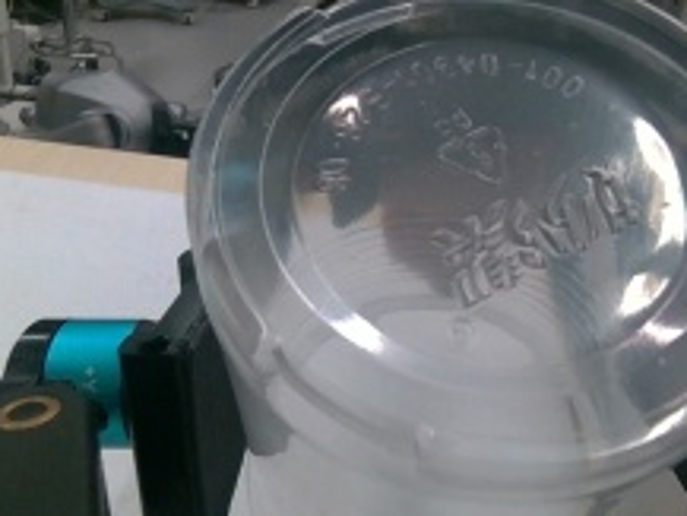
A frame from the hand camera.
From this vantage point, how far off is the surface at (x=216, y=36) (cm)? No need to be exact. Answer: 381 centimeters
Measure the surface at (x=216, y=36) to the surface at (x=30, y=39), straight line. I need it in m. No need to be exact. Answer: 1.11 meters
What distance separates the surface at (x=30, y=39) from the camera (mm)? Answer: 2929 millimeters
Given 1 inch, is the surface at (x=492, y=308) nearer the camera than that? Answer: No
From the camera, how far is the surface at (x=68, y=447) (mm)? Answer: 66 millimeters
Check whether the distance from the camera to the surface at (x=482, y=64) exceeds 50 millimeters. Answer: Yes
